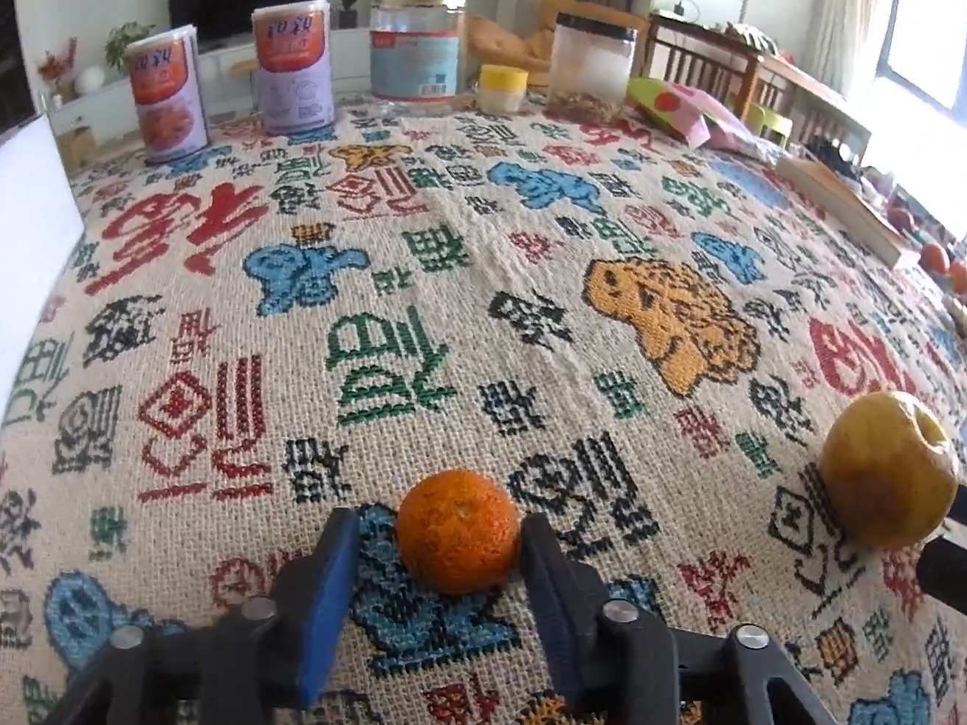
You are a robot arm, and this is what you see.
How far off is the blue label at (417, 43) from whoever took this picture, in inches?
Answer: 11.6
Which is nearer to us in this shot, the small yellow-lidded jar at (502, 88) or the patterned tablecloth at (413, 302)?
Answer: patterned tablecloth
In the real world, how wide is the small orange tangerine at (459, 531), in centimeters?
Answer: 3.1
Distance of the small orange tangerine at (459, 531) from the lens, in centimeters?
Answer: 10.4
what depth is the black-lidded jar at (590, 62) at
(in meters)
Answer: 0.336
